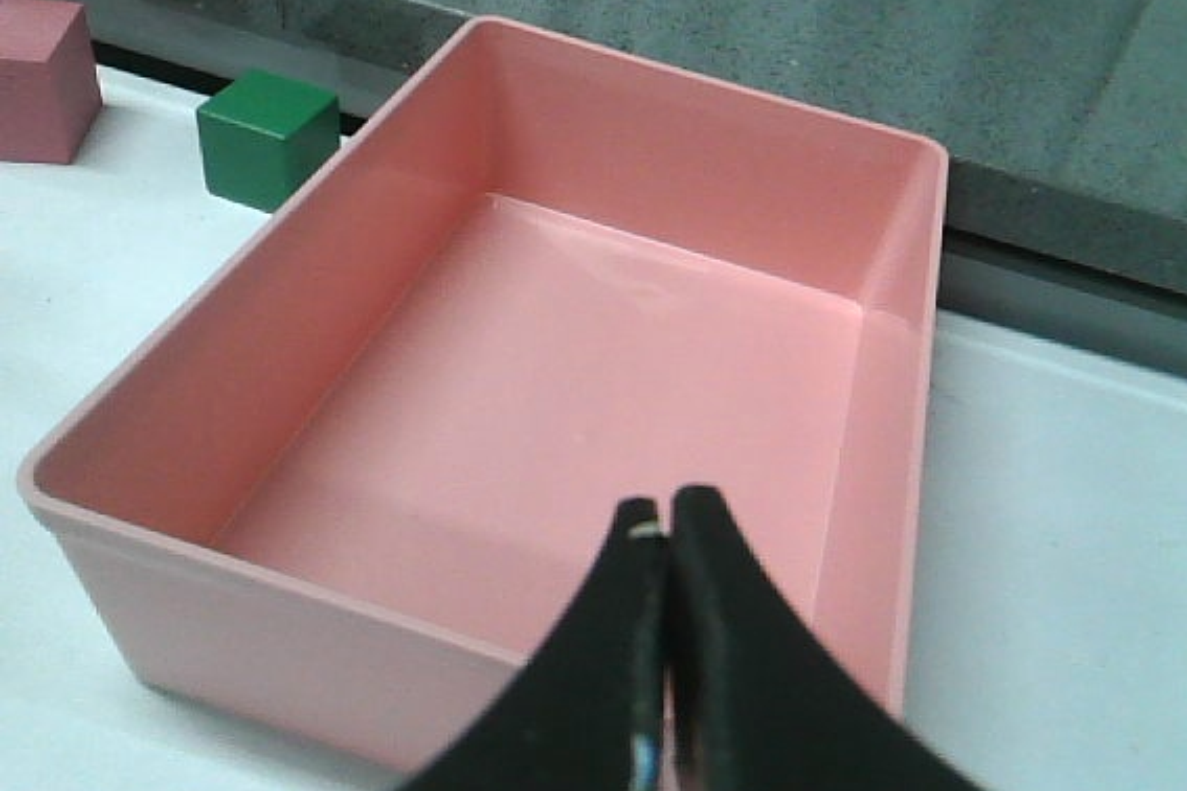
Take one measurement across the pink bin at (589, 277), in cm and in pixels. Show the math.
Real size ≈ 24.8 cm
Edge pixels: (123, 366), (922, 432)
Apparent size = √((922 − 123)² + (432 − 366)²) = 802 px
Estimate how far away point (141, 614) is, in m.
0.298
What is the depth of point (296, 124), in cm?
50.4
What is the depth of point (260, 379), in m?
0.375
